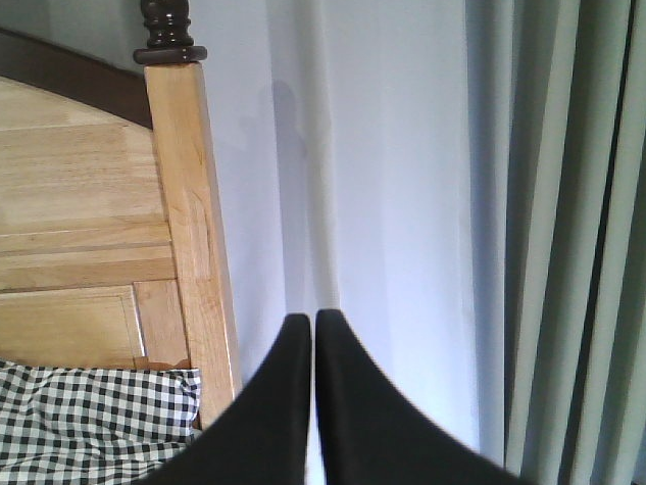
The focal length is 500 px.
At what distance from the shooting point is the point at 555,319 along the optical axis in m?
1.023

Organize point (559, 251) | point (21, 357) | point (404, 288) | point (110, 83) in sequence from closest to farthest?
point (110, 83) → point (21, 357) → point (404, 288) → point (559, 251)

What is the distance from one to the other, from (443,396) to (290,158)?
0.485m

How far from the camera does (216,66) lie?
2.517 ft

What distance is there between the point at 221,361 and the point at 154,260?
18.3 centimetres

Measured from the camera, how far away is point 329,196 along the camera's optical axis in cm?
75.3

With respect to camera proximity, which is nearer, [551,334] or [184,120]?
[184,120]

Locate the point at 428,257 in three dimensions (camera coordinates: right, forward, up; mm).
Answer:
(173, 840, -25)

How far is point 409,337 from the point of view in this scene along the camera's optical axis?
87.8 cm

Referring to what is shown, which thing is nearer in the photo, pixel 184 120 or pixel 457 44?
pixel 184 120

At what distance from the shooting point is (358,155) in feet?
2.613

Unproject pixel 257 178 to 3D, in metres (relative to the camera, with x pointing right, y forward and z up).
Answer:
(-0.107, 0.826, 0.106)

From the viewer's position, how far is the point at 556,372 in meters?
1.045

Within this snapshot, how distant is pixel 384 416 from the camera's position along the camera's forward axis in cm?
7.7

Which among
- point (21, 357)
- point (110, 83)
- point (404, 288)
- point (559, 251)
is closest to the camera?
point (110, 83)

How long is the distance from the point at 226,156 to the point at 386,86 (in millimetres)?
276

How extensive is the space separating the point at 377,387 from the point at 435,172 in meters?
0.746

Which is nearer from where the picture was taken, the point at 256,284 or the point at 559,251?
the point at 256,284

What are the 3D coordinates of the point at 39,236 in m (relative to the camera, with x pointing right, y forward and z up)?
(-0.397, 0.706, 0.009)

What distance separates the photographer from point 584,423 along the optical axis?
1.061 metres

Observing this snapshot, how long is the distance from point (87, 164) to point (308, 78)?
34.0cm

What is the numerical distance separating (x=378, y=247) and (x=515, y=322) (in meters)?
0.344

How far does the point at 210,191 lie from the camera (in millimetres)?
686
